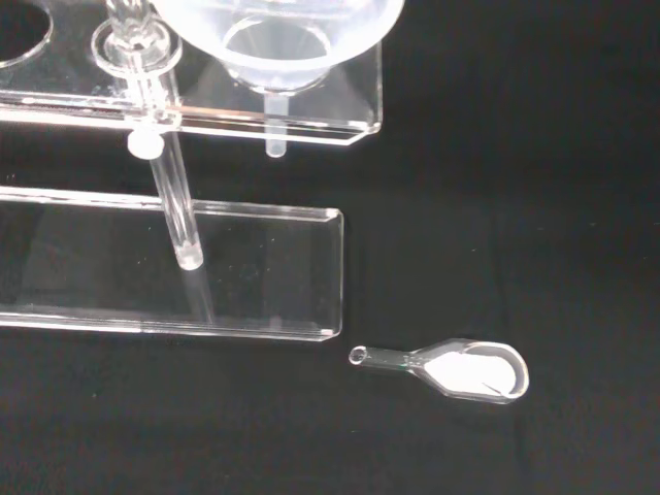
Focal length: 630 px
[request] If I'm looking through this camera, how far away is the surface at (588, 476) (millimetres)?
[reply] 367 millimetres
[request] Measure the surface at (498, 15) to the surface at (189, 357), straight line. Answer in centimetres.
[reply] 40.8 centimetres
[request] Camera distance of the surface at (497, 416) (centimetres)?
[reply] 38.0 centimetres
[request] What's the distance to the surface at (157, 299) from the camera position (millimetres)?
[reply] 399 millimetres
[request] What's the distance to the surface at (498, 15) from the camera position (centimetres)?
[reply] 57.1 centimetres
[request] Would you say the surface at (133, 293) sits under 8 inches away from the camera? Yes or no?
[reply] No
